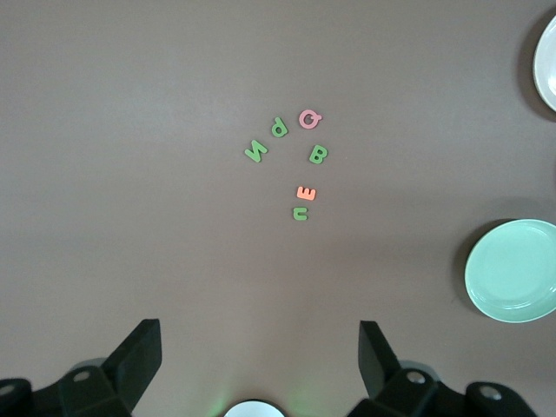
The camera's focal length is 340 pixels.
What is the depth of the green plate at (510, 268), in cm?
64.6
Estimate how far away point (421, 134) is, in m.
0.59
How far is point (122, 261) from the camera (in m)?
0.67
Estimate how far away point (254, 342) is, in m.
0.69
